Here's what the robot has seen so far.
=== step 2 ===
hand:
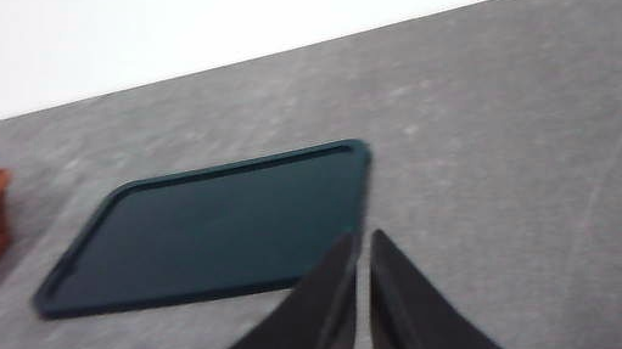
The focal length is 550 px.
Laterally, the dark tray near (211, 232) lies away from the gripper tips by 12.2 centimeters to the left.
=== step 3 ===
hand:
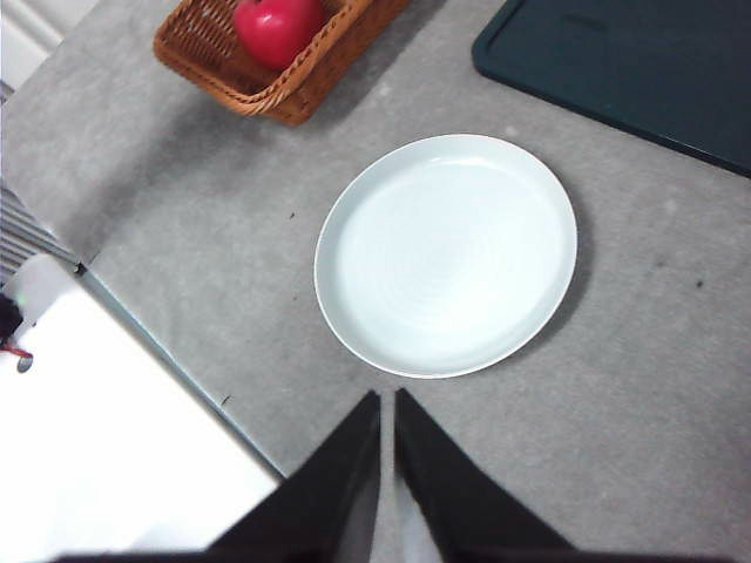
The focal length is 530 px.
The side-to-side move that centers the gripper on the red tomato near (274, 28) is 9.4 centimeters to the left.
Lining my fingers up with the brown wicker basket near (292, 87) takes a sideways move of 7.3 centimeters to the left.
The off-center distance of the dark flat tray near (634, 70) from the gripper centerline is 17.9 centimeters to the right.
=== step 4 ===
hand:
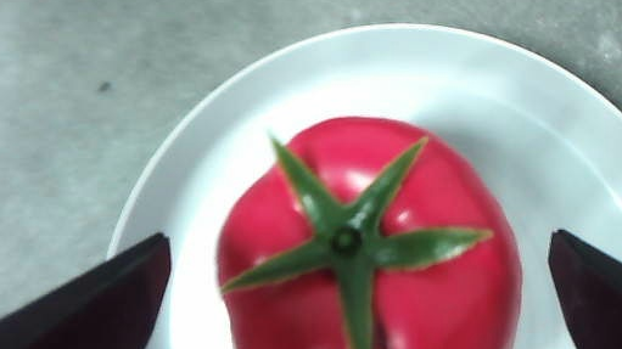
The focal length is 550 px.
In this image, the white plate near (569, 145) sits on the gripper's right.
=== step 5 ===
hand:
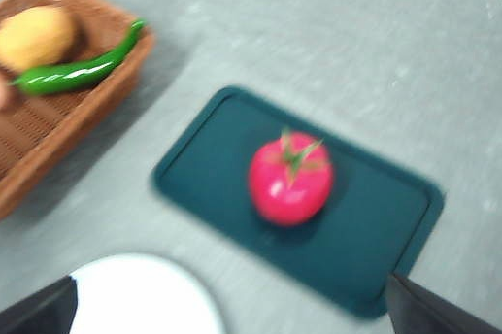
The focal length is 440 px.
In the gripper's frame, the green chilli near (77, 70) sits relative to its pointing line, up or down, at 1.3 centimeters up.
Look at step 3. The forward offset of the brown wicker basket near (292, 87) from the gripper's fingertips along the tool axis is 34.3 centimeters.
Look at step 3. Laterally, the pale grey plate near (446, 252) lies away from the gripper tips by 4.4 centimeters to the right.
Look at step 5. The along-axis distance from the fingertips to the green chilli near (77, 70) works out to 39.2 centimeters.
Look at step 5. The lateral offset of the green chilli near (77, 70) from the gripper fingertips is 17.0 centimeters to the left.
